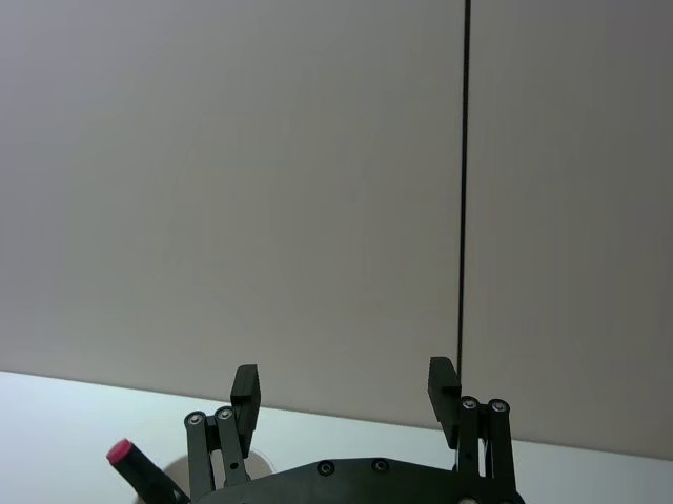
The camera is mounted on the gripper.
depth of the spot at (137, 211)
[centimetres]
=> Approximately 49.7 cm.
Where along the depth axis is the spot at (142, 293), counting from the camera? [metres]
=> Approximately 0.535 m.
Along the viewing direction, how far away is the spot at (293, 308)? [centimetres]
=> Approximately 48.1 cm.
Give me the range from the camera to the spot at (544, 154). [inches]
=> Approximately 14.3 in.
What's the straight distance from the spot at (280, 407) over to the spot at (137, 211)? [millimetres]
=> Approximately 304 mm.
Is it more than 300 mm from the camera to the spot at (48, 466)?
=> Yes.
